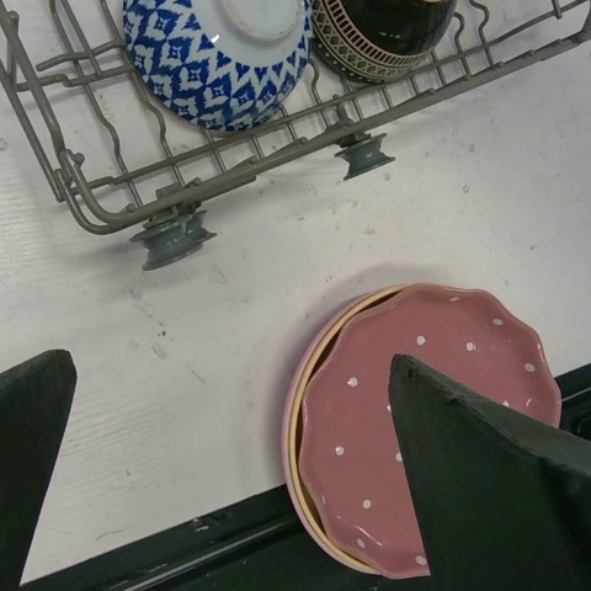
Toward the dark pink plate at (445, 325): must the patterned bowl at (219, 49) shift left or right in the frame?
right
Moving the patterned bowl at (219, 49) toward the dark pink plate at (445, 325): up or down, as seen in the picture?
down
